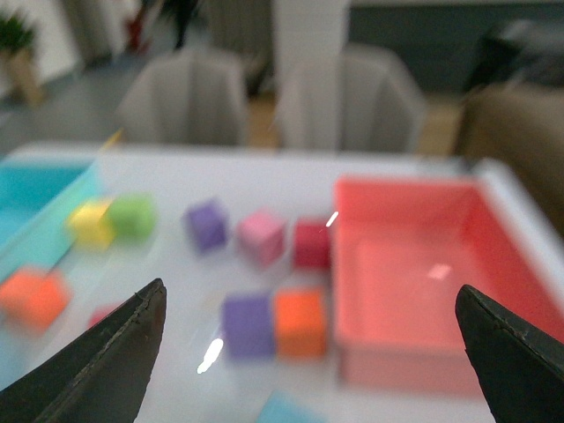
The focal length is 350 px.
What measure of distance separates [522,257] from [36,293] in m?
0.616

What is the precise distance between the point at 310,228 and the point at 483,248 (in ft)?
0.861

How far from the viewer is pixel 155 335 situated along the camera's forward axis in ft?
0.301

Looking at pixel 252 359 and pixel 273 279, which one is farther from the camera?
pixel 273 279

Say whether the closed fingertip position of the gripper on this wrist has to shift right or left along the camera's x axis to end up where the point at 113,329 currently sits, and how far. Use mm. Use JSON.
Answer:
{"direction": "left", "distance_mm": 45}

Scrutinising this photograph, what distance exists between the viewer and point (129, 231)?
0.574m

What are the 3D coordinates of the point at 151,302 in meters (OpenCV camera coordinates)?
(-0.033, 0.022, 0.088)

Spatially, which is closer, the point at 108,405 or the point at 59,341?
the point at 108,405

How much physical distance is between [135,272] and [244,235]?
0.175 meters

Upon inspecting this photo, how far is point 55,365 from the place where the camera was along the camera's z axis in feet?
0.220

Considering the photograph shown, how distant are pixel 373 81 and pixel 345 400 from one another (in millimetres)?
872

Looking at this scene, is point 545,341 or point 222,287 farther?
point 222,287

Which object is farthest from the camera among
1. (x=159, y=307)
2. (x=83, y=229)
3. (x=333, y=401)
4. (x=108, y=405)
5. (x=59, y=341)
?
(x=83, y=229)

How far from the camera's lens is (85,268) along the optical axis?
0.538 metres

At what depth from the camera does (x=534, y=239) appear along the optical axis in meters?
0.581

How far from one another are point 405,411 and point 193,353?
0.254 metres

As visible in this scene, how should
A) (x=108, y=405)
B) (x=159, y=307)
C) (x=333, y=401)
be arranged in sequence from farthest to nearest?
1. (x=333, y=401)
2. (x=159, y=307)
3. (x=108, y=405)

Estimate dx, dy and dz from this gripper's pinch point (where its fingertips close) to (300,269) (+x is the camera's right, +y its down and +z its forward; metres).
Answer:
(0.019, 0.058, 0.429)

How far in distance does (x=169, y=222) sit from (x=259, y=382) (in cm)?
32.7

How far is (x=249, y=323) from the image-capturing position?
40.4 cm

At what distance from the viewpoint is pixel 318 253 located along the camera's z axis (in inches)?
20.15

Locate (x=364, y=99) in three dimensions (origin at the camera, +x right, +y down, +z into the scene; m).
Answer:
(0.239, -0.340, 1.021)

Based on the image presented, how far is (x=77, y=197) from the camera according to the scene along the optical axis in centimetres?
58.4

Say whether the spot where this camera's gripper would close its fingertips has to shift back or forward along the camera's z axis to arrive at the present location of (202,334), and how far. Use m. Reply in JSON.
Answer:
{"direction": "forward", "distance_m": 0.352}

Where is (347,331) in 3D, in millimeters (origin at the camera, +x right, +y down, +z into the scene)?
(83, 148, 447)

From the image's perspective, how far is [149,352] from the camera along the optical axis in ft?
0.291

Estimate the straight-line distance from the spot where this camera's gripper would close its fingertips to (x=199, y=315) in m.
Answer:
0.408
